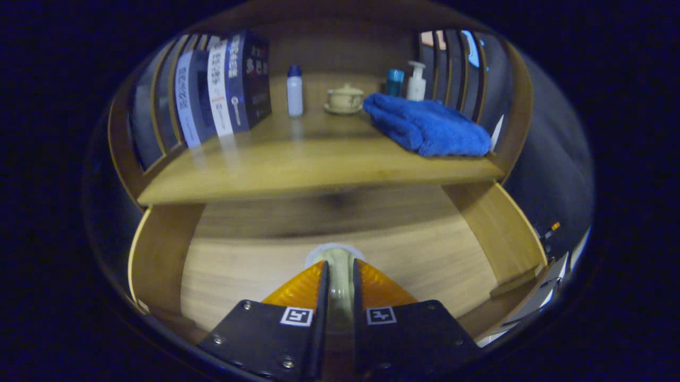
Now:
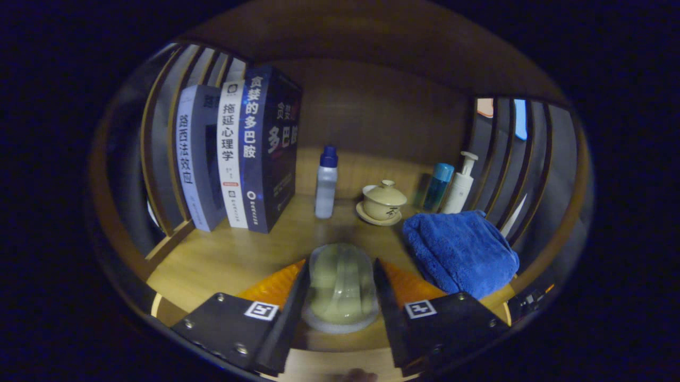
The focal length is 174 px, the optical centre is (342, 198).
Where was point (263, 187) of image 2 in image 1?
[244, 94]
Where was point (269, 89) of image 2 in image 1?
[245, 38]
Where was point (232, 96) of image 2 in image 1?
[219, 48]
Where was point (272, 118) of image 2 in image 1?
[248, 53]
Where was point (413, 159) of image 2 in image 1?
[370, 73]
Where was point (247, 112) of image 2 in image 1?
[230, 53]
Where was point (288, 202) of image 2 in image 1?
[266, 116]
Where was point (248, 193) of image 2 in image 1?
[232, 99]
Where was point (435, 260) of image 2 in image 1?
[390, 117]
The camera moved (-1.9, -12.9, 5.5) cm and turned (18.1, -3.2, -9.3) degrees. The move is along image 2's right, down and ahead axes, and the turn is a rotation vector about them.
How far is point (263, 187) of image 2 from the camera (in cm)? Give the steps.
In image 1: (244, 94)
Lens distortion: too large to triangulate
Depth ≈ 20.2 cm
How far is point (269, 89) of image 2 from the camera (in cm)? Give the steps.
In image 1: (245, 38)
Lens distortion: too large to triangulate
Depth ≈ 14.3 cm
